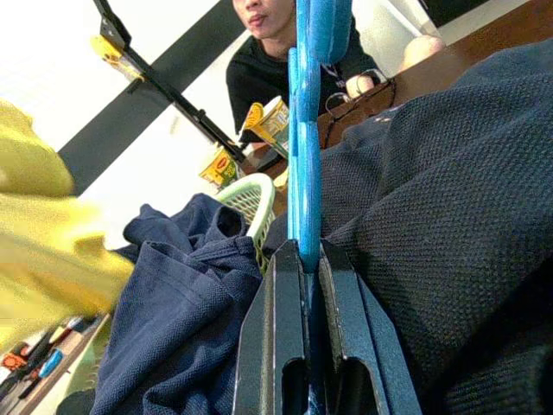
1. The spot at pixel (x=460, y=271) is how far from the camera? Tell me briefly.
Somewhere near 7.7 centimeters.
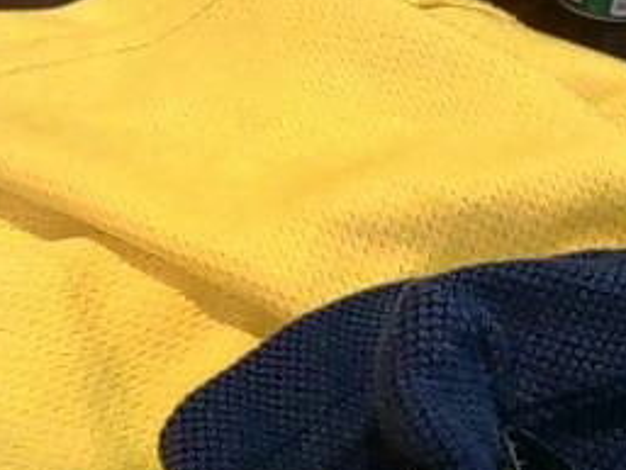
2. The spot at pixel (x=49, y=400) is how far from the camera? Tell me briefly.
Somewhere near 11.8 centimeters.
